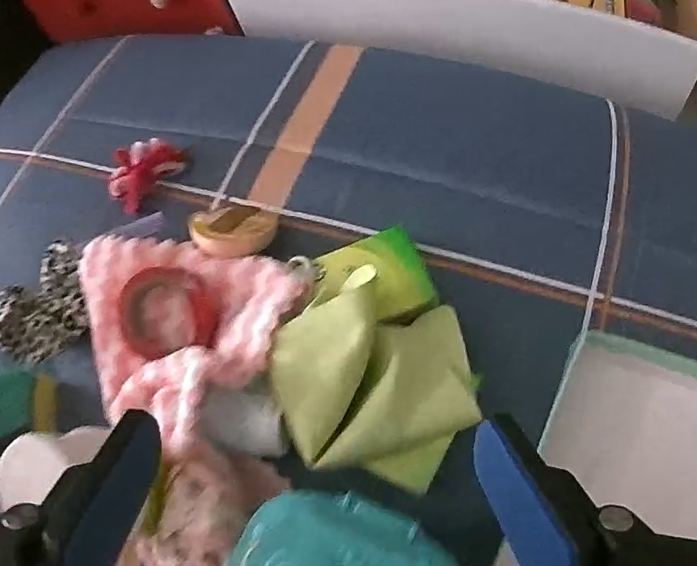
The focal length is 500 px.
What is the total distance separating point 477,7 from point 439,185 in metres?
0.157

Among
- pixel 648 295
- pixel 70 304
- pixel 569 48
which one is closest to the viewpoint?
pixel 648 295

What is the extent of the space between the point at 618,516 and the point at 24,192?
0.438 meters

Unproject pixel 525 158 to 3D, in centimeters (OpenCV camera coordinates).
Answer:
(11.4, -7.9, 29.8)

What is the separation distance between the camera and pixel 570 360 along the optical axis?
0.234 metres

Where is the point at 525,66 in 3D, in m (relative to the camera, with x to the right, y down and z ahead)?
(0.144, -0.172, 0.354)

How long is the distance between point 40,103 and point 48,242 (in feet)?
0.606

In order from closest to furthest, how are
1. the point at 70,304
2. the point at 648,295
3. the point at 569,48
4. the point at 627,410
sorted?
the point at 627,410, the point at 648,295, the point at 70,304, the point at 569,48

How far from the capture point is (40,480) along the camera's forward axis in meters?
0.162

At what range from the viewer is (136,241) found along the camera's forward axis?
271mm

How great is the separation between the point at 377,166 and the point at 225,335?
0.143 metres

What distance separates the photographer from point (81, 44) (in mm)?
442

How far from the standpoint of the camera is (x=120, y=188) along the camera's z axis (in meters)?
0.309

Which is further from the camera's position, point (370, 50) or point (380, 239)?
point (370, 50)

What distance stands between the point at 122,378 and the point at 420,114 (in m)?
0.253

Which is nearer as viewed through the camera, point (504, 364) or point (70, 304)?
point (504, 364)

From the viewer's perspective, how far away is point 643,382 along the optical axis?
23.0 centimetres

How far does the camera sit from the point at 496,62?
36.0 cm

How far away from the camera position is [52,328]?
272 millimetres

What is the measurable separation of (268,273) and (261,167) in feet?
0.324

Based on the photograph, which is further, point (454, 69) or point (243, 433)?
point (454, 69)

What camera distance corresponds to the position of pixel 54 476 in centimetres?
16.2

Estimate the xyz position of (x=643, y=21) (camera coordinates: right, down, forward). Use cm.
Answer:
(28.2, -24.3, 36.0)
